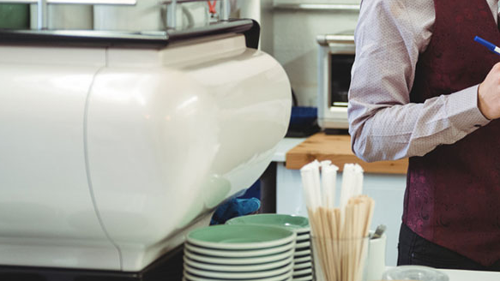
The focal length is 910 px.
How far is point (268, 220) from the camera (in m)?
1.284
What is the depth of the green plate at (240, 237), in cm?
119.4
